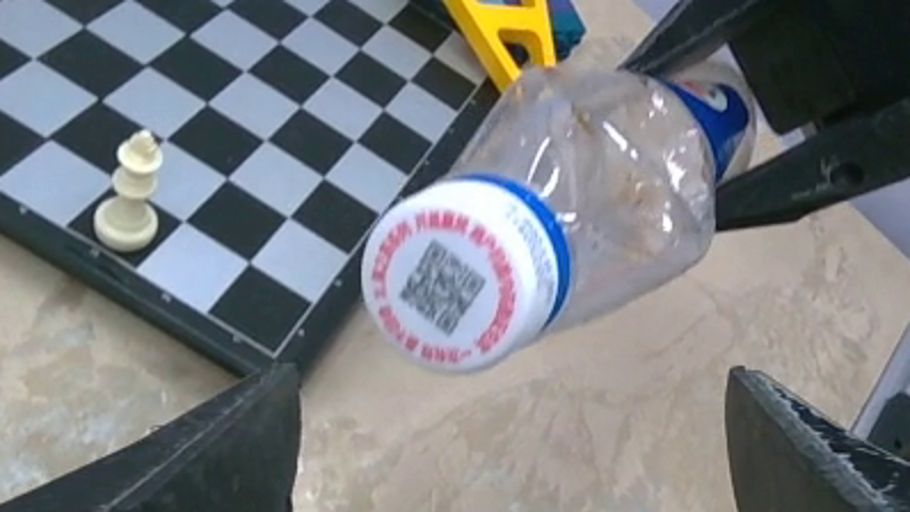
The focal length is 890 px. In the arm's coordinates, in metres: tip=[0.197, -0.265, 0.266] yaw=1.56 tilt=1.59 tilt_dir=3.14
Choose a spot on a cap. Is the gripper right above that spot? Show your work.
Cap: at (467, 277)
Going straight down, the gripper lands at: (509, 391)
Offset right in the image: about -0.014 m
Offset up in the image: about 0.007 m
Image right, in the arm's axes = (cos(yaw), sin(yaw)) = (cos(1.56), sin(1.56)) = (0.011, 1.000)
Image up, in the arm's axes = (-sin(yaw), cos(yaw)) = (-1.000, 0.011)
Move = offset right * image right + offset up * image up = -0.014 * (0.011, 1.000) + 0.007 * (-1.000, 0.011) = (-0.007, -0.014) m
Target = tip + move = (0.197, -0.265) + (-0.007, -0.014) = (0.190, -0.279) m
Length of the move = sqrt((-0.007)^2 + (-0.014)^2) = 0.016 m
Lined up (within 0.02 m)? 0.016 < 0.02, so yes
